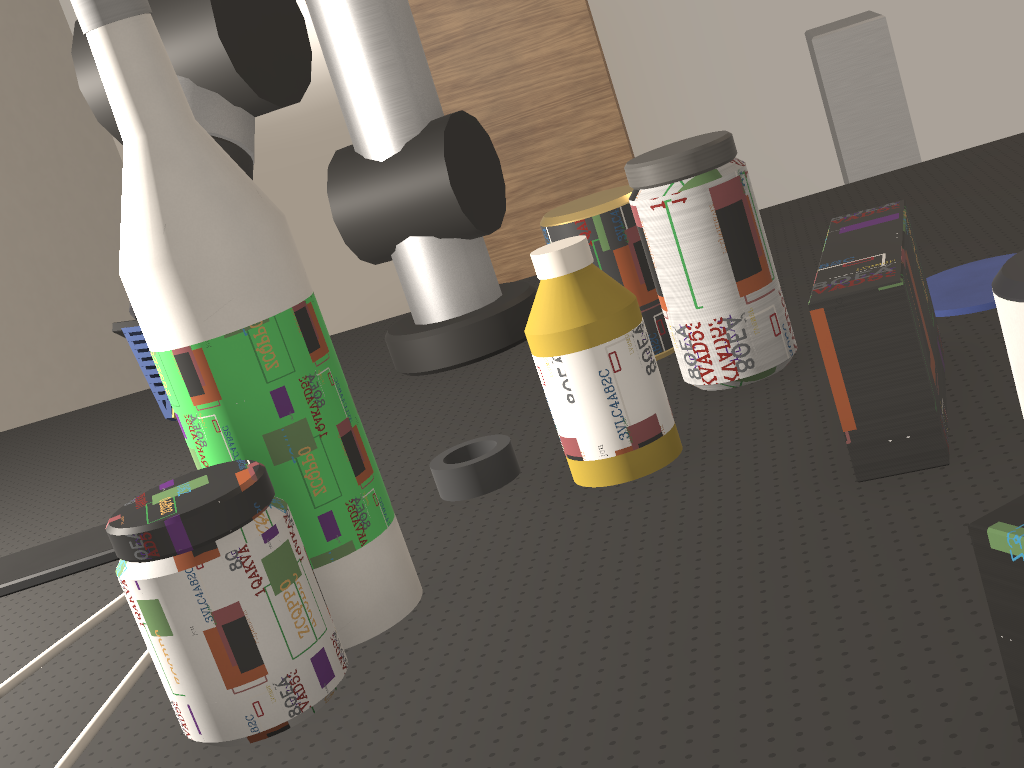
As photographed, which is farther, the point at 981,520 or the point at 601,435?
the point at 601,435

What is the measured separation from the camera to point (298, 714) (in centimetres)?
54.5

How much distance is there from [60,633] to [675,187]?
42.2cm

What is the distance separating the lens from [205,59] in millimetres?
801

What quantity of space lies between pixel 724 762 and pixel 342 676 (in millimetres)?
194

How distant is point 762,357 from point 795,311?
0.141 meters

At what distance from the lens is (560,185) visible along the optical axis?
209.0 centimetres

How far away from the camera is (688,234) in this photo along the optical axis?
0.767m

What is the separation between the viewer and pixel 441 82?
6.796 ft

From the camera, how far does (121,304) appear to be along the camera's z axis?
5457mm

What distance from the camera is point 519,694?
1.688 ft

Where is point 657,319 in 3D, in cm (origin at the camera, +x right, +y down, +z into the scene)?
(9.5, -4.2, 90.0)

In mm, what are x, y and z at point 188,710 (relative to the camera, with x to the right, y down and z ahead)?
(-129, 130, 547)

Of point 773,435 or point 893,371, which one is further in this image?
point 773,435

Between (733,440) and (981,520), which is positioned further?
(733,440)

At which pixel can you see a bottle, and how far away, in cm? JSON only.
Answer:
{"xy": [243, 328], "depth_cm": 57.6}

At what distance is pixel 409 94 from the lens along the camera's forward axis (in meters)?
1.057

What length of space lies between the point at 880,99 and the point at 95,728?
82.38 inches
